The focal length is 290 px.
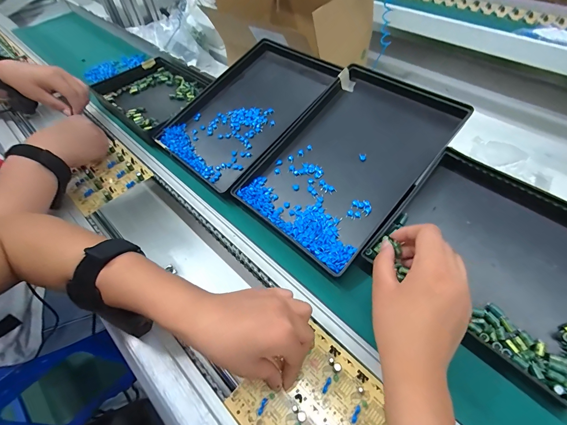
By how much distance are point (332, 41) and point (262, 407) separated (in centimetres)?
69.5

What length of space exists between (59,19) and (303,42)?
0.862 metres

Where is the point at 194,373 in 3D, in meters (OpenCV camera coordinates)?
(-0.092, 0.166, 0.299)

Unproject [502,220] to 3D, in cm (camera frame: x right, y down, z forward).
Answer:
(25.0, 0.9, 33.1)

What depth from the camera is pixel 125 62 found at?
0.726m

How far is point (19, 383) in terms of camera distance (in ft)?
2.037

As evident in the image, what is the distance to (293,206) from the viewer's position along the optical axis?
15.79 inches

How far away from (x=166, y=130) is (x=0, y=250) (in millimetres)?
306

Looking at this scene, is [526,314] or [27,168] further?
[27,168]

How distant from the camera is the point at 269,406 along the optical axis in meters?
0.284

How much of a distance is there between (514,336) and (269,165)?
34.9cm

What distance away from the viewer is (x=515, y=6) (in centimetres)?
80.3

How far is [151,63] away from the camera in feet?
2.117

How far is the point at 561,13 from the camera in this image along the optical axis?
77.1 centimetres

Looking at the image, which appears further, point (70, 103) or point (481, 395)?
point (70, 103)

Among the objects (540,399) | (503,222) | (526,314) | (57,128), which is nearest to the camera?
(540,399)

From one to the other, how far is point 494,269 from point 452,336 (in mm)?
160

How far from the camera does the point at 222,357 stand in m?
0.239

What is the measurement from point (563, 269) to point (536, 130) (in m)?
0.496

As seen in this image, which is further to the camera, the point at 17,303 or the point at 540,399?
the point at 17,303

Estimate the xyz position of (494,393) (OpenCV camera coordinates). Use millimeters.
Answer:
(199, 171, 273)

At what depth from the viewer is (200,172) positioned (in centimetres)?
45.7

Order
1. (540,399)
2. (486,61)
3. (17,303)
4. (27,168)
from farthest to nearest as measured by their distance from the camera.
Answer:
(486,61) > (17,303) > (27,168) > (540,399)
